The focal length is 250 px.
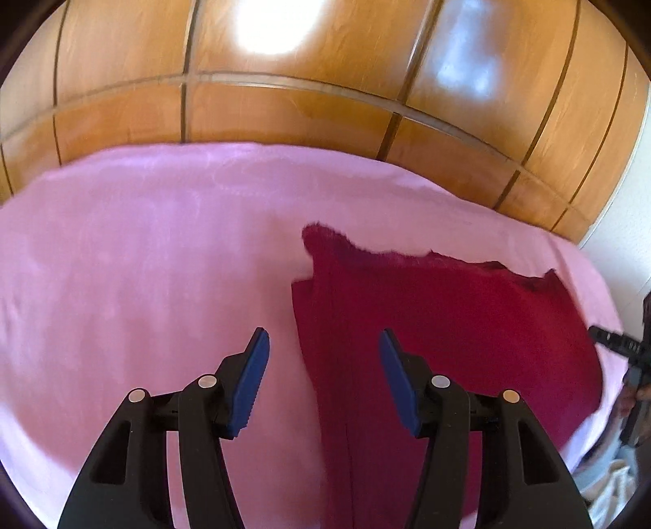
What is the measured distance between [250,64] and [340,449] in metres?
0.499

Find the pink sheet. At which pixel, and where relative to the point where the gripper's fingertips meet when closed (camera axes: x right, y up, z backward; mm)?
(142, 265), offset (-170, 41, -58)

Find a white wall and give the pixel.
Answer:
(627, 227)

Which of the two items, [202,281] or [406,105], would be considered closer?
[202,281]

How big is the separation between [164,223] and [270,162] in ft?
0.615

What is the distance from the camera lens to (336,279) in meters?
0.202

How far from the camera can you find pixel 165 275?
0.622ft

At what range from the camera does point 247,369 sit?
0.086 m

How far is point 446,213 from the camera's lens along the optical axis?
1.306ft

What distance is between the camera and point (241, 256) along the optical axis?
0.740 feet

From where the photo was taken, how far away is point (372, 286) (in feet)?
0.677

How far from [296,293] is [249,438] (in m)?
0.115

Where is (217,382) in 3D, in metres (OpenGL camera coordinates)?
(-0.037, -0.037, -0.073)

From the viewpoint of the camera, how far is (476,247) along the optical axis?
35.5 centimetres

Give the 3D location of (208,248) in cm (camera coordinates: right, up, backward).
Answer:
(-11.1, 2.2, -22.1)

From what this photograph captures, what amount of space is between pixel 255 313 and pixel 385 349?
0.389 feet

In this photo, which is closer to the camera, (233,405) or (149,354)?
(233,405)

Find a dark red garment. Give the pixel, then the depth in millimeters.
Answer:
(440, 325), 195 millimeters

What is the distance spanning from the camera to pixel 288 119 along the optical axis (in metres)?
0.386
